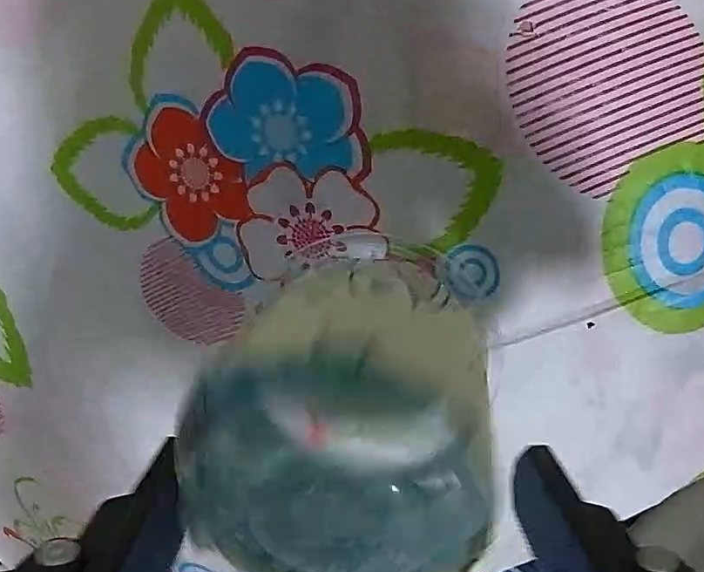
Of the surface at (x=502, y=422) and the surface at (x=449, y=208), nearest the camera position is the surface at (x=449, y=208).
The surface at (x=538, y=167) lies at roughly 0.13 m from the camera.
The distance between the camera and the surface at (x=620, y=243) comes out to 0.14 m.
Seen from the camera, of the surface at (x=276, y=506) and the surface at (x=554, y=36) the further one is the surface at (x=554, y=36).
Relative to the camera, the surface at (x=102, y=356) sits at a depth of 0.18 m.
